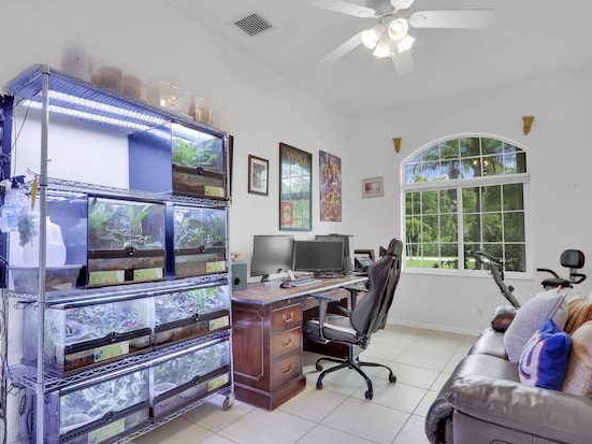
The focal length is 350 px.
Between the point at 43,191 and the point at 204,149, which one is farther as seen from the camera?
the point at 204,149

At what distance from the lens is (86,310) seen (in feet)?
5.91

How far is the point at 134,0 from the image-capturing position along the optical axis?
2.55 meters

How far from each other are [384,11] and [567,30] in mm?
1961

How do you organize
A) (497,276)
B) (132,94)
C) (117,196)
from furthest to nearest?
1. (497,276)
2. (132,94)
3. (117,196)

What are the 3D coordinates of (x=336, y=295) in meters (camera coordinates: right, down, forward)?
(0.40, 0.73, 3.51)

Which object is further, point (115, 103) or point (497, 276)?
point (497, 276)

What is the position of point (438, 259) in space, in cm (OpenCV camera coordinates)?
(197, 52, 488)

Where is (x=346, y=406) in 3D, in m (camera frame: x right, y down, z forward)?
(0.37, 1.35, 2.57)

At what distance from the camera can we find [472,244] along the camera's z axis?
15.3 ft

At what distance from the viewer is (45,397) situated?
1670 mm

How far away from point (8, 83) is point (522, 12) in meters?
3.68

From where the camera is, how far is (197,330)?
2.31 meters

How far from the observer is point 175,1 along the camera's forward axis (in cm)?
274

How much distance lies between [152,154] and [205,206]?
50 centimetres

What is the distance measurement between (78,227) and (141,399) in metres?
1.04

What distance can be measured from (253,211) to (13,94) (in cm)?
208

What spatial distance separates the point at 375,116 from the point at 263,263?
3.11 metres

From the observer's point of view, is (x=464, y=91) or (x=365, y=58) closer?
(x=365, y=58)

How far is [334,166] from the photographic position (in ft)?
16.8

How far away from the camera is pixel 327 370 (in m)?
2.90

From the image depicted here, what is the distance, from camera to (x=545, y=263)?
13.6ft

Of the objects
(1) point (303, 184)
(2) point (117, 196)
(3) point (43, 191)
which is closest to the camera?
(3) point (43, 191)
